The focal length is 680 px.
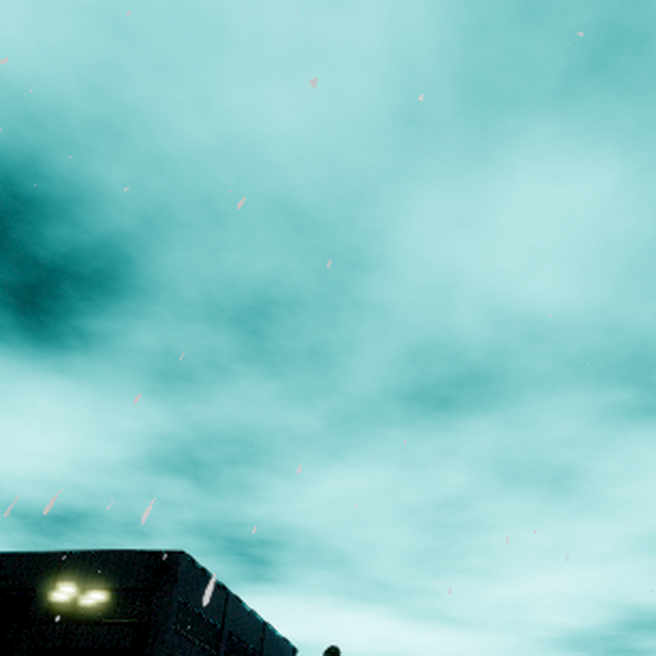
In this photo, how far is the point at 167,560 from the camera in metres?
40.5

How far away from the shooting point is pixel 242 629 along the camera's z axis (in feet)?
160

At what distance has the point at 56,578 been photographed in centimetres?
4195

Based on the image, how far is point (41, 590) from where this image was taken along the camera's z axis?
41.4 m
